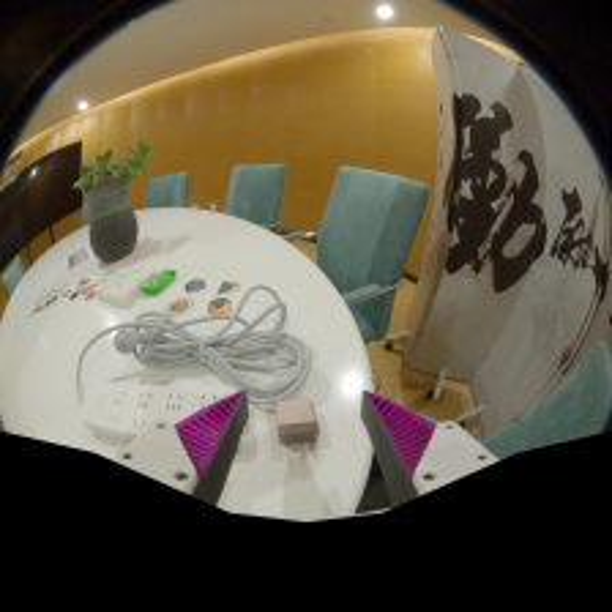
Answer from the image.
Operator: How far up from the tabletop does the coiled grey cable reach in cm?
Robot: 6.6 cm
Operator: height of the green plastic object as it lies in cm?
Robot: 2.1 cm
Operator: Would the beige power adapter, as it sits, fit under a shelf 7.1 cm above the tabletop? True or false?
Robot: true
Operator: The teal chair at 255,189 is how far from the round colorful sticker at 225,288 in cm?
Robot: 109.0 cm
